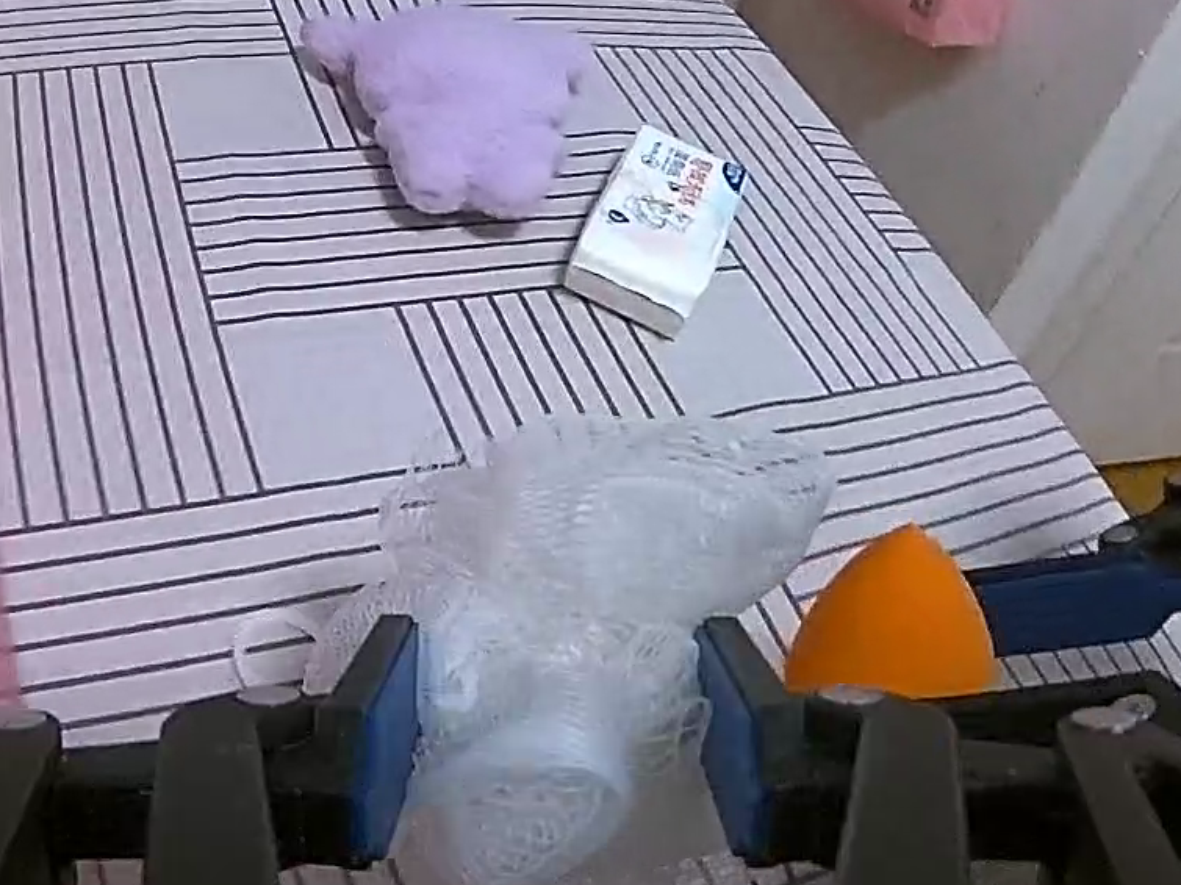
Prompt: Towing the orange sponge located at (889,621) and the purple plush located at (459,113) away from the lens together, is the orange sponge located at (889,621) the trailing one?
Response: Yes.

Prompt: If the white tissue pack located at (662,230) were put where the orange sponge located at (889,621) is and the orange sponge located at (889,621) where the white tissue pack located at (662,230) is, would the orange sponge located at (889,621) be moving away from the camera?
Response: Yes.

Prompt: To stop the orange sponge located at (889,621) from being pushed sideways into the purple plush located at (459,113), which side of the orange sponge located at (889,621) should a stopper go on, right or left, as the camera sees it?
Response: Left.

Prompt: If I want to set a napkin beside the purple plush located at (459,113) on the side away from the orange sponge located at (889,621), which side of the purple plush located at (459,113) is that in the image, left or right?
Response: Left.

